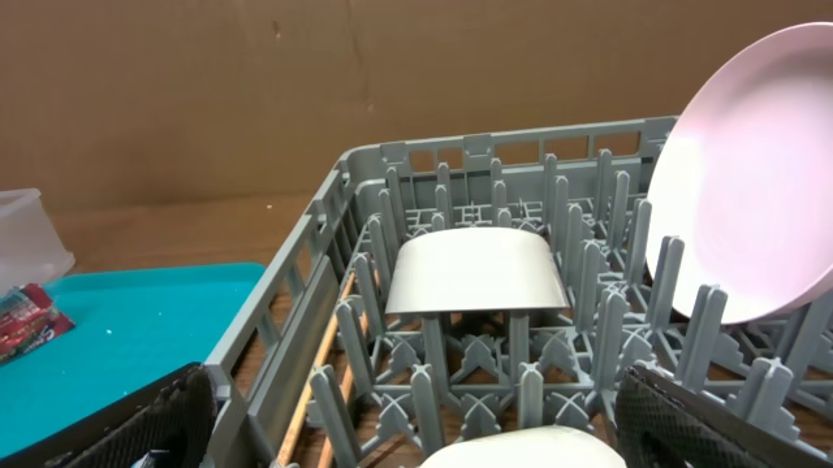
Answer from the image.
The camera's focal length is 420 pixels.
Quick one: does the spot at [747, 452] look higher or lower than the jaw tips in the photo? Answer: In the photo, the spot at [747, 452] appears lower than the jaw tips.
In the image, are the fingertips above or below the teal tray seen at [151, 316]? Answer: The fingertips appear below the teal tray seen at [151, 316] in the image.
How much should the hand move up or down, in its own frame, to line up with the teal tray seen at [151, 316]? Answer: The gripper's vertical error to the teal tray seen at [151, 316], expressed in its own frame, is 18.3 cm down.
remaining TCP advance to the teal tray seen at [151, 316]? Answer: The teal tray seen at [151, 316] is 27.8 cm ahead.
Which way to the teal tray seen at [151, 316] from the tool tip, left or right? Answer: Left, no doubt.
